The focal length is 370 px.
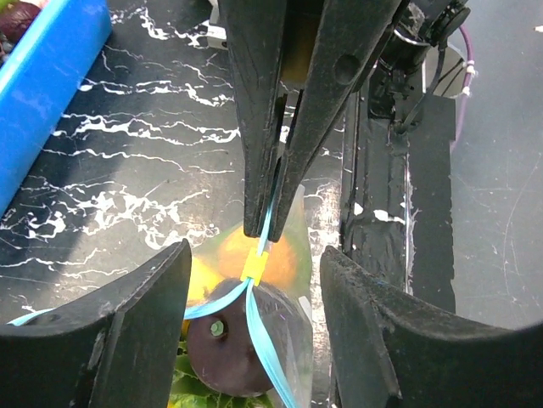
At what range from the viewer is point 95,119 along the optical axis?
44.5cm

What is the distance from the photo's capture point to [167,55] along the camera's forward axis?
48.5 cm

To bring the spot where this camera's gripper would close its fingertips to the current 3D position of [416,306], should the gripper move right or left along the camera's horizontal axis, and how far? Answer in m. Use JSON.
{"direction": "right", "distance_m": 0.042}

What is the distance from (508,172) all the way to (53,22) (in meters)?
0.542

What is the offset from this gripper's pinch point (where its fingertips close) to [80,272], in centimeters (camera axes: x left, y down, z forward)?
(19.8, 5.3, 23.6)

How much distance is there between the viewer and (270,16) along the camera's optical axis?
0.108 m

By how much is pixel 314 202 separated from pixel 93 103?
0.302 m

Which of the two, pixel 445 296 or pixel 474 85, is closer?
pixel 445 296

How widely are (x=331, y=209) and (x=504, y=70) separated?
33.5 centimetres

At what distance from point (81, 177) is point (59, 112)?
0.086m

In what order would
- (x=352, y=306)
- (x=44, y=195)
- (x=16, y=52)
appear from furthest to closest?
(x=44, y=195)
(x=16, y=52)
(x=352, y=306)

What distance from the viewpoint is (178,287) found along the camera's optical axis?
0.427ft

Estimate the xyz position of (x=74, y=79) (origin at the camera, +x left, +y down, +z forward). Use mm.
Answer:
(239, -151, 435)

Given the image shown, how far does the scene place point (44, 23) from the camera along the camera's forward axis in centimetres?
33.6

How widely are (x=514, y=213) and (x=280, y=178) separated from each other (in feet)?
1.405

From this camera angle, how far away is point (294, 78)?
128 millimetres

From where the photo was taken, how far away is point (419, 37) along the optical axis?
0.419 meters

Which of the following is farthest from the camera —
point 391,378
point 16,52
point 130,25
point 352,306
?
point 130,25

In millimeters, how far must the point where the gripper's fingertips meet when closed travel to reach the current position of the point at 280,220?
18

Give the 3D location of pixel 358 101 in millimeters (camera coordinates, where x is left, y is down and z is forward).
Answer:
(-114, -134, 485)

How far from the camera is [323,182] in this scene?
0.445 m

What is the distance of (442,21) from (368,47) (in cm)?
35.6

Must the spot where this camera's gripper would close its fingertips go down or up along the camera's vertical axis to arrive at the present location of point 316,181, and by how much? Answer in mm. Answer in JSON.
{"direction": "up", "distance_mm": 47}

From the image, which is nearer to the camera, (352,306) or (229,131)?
(352,306)

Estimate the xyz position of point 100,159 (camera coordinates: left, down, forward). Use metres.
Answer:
(0.204, -0.053, 0.429)

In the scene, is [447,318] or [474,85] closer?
[447,318]

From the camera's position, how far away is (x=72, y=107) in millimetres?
448
